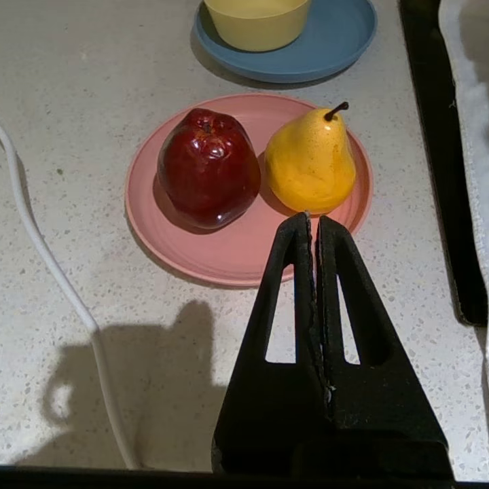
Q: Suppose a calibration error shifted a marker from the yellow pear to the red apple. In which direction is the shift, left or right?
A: Left
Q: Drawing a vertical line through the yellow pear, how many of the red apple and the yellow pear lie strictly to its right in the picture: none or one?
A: None
